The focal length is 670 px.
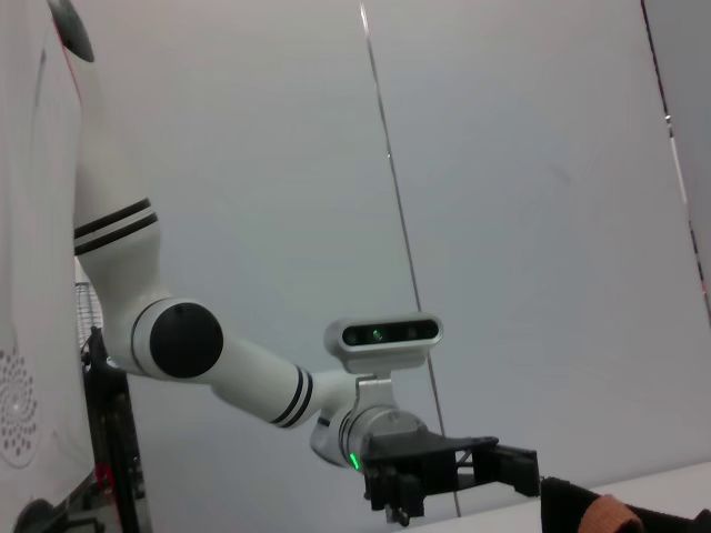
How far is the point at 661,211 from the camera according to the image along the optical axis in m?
0.97

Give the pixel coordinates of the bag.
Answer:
(600,513)

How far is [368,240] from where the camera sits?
0.94 meters

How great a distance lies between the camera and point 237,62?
3.098ft

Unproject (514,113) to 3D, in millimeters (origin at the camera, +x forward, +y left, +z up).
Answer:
(965, -217, 221)

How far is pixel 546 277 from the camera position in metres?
0.95

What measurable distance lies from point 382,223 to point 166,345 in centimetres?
48.1

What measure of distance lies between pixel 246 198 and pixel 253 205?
15 mm

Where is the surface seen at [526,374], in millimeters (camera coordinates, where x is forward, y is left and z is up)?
(945, -228, -150)

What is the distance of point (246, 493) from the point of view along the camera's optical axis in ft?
2.99

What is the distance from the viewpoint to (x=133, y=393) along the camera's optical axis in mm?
910

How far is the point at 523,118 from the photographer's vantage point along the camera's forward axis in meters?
0.97

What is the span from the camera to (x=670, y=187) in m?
0.97

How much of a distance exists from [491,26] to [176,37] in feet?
1.46

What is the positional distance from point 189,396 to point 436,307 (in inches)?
14.14
